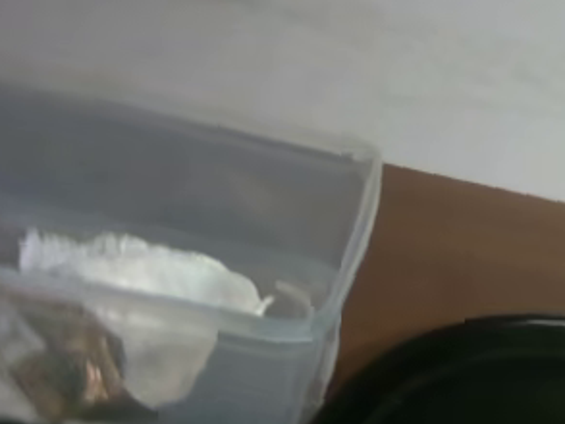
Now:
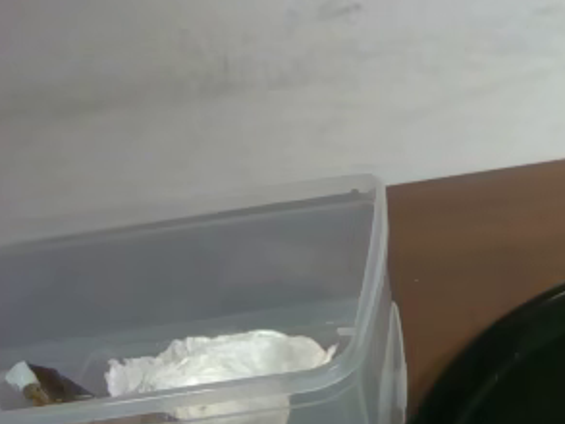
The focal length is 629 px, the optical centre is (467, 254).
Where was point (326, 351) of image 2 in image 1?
[262, 300]
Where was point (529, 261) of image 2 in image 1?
[478, 280]
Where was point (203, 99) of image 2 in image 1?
[211, 2]
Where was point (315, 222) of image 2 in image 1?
[298, 171]
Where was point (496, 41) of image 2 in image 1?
[515, 64]
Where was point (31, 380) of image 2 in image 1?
out of view
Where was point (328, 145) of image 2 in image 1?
[318, 96]
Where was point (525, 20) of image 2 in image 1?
[548, 56]
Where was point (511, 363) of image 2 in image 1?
[439, 372]
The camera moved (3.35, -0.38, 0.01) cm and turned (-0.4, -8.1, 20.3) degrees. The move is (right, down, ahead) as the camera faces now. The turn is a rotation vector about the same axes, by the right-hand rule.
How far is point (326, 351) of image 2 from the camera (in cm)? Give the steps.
Match in image 1: (262, 300)
Lens distortion: small
Without the rotation = (262, 300) rotated by (0.4, 8.1, -20.3) degrees = (382, 345)
Disparity in x = 382 − 326 = 56 px
Pixels from centre = 382 − 467 = -85 px
Depth = (focal length × move right − pixels from centre × move ahead) ÷ disparity = (629 × 3.35 − (-85) × 0.01) ÷ 56 = (2107.15 − (-0.85)) ÷ 56 = 2108 ÷ 56 = 37.6 cm
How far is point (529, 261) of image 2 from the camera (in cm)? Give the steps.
Match in image 1: (478, 280)
Lens distortion: small
Without the rotation = (478, 280) rotated by (0.4, 8.1, -20.3) degrees = (574, 255)
Disparity in x = 574 − 529 = 45 px
Pixels from centre = 574 − 467 = 107 px
Depth = (focal length × move right − pixels from centre × move ahead) ÷ disparity = (629 × 3.35 − 107 × 0.01) ÷ 45 = (2107.15 − 1.07) ÷ 45 = 2106.08 ÷ 45 = 46.8 cm
